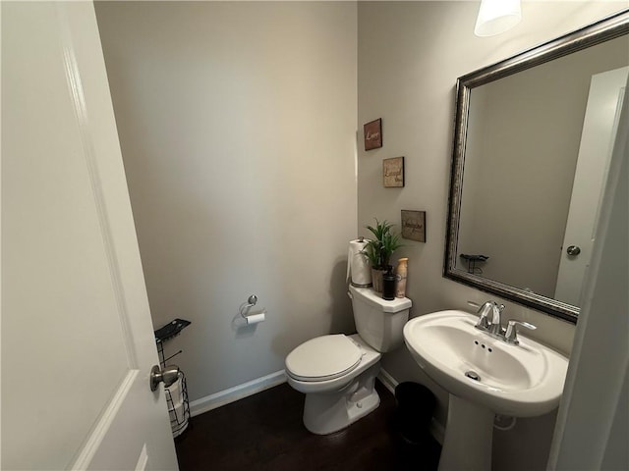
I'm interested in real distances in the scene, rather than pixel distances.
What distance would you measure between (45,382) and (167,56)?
1501mm

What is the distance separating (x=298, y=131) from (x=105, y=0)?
3.43 ft

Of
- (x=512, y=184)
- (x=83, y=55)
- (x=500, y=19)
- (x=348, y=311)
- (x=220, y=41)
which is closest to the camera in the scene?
(x=83, y=55)

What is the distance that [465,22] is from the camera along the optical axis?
107 centimetres

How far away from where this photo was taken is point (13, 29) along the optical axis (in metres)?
0.33

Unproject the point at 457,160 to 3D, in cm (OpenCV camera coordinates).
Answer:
(65, -34, 116)

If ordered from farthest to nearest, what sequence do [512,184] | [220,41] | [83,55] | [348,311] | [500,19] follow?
1. [348,311]
2. [220,41]
3. [512,184]
4. [500,19]
5. [83,55]

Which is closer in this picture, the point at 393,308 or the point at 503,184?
the point at 503,184

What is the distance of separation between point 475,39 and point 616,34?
0.45m

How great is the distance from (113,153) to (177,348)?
1.33 m

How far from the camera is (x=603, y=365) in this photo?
302 mm

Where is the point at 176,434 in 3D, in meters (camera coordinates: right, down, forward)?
(-0.80, 1.15, 1.46)

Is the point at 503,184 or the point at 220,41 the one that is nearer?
the point at 503,184

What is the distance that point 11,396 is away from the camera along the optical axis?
28 centimetres

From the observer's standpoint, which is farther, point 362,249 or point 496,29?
point 362,249

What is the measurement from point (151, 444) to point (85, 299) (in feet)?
1.49

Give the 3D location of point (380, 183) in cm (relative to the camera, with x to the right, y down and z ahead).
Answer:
(43, -33, 164)

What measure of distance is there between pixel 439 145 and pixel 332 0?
3.89 feet

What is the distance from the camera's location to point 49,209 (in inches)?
14.5

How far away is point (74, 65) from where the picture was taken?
459 millimetres

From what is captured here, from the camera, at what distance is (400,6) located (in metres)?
1.33

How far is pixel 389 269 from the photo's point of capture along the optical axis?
4.88 ft

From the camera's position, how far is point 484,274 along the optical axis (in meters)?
1.13
